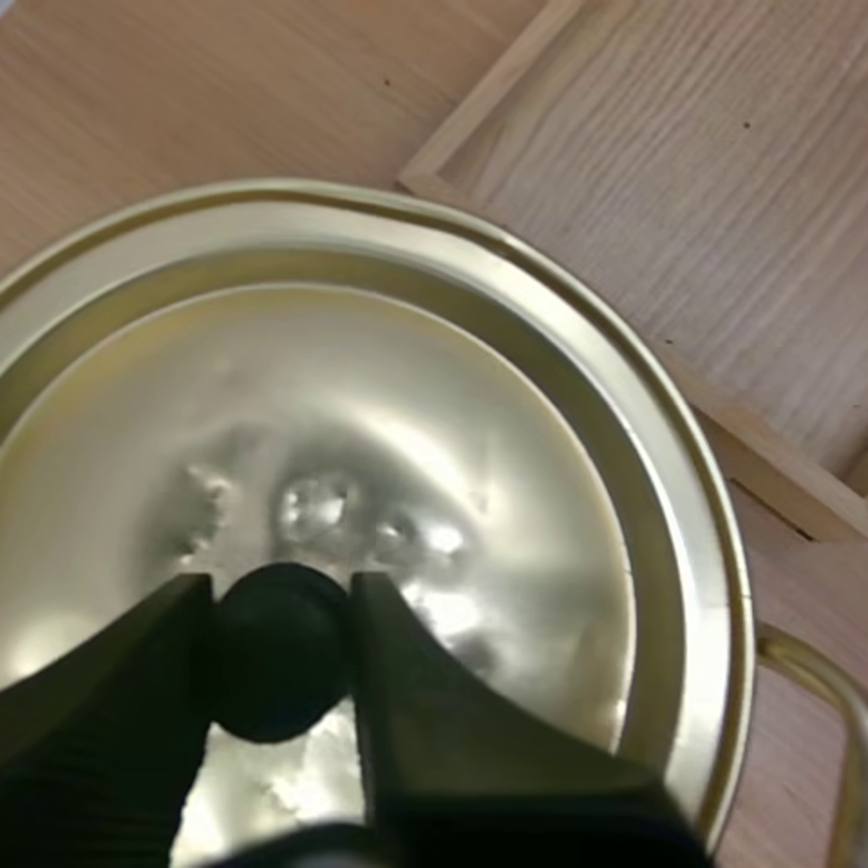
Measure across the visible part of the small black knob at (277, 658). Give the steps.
Physical span ≈ 2.9 cm
Endpoints: (272, 744), (283, 564)
Apparent span = √((283 − 272)² + (744 − 564)²) = 180 px
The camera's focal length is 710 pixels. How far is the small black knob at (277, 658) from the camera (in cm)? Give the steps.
Depth = focal length × physical span / apparent span = 710 × 2.9 / 180 = 11.4 cm
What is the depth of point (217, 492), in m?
0.142
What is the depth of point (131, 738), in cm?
8.5
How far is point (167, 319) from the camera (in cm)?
14.2
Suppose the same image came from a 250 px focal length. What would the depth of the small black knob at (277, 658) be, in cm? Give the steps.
Depth = focal length × physical span / apparent span = 250 × 2.9 / 180 = 4.0 cm
